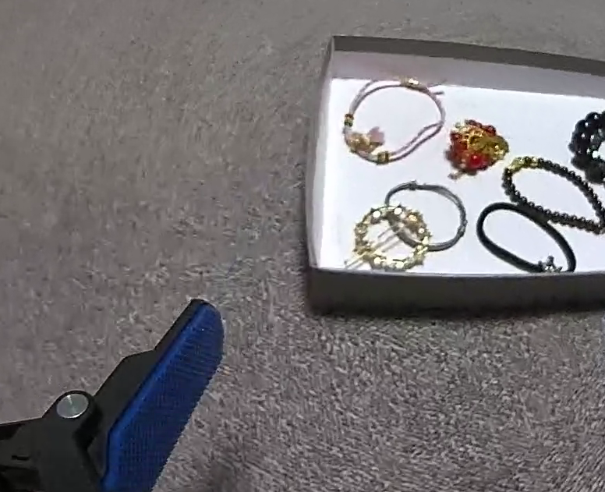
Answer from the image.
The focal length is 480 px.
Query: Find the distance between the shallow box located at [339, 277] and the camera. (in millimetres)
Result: The camera is 205 mm from the shallow box located at [339, 277].
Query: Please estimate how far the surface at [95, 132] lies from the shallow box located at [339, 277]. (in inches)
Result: It comes to 8.3 in.
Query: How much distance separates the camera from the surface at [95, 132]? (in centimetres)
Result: Approximately 30.7 cm.
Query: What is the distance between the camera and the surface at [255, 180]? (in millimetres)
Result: 282 mm, roughly.
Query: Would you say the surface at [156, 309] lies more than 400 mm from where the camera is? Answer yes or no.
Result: no
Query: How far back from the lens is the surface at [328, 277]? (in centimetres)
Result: The surface at [328, 277] sits about 20.6 cm away.
